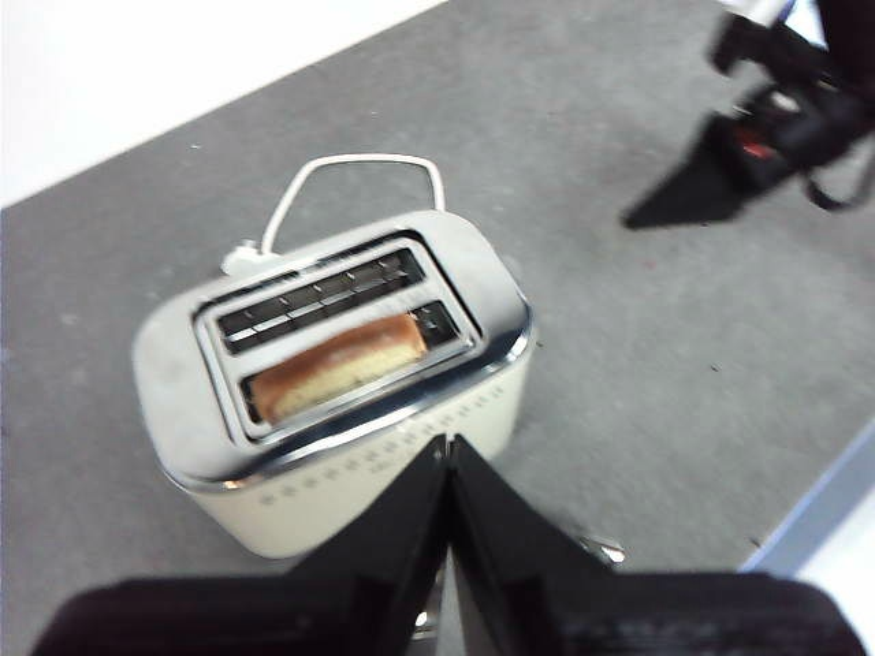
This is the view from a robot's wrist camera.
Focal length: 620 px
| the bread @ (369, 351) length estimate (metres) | 0.108 |
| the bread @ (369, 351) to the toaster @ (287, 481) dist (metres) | 0.090 |
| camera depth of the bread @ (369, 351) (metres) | 0.381 |
